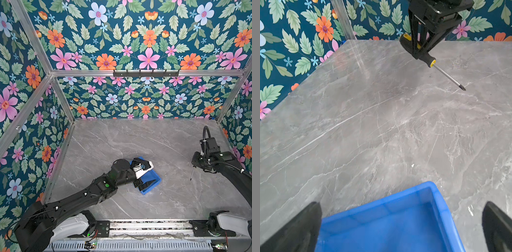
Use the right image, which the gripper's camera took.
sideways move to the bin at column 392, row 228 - 0.7 inches left.
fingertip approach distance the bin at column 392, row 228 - 3.5 inches.
